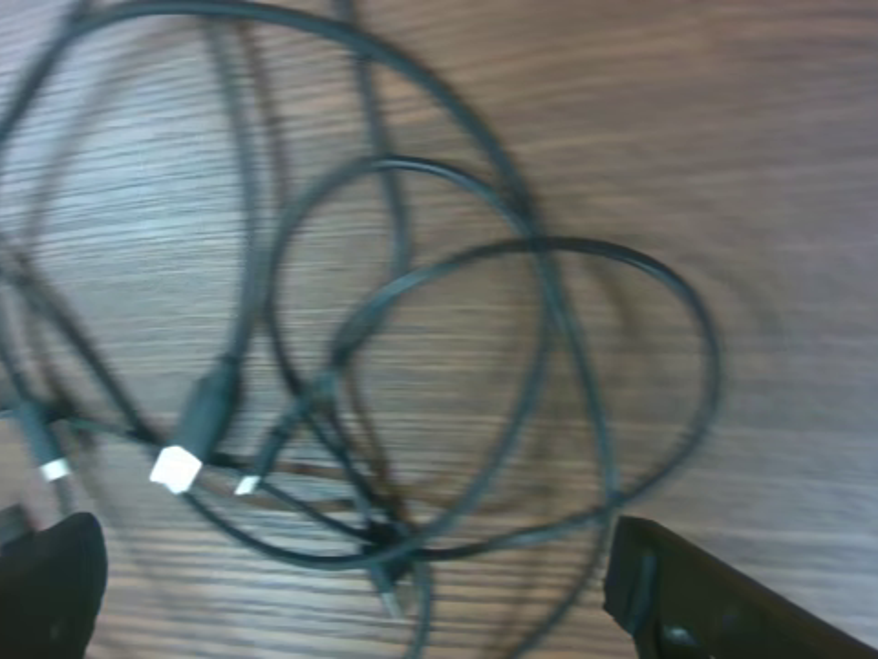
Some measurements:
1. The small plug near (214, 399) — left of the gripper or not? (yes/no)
yes
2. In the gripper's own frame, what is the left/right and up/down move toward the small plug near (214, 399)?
Move the gripper 1.9in left and 1.1in down.
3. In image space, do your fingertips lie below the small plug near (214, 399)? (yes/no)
Yes.
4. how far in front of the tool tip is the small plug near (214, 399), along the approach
3.6in more.
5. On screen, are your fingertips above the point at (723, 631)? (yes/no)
Yes.
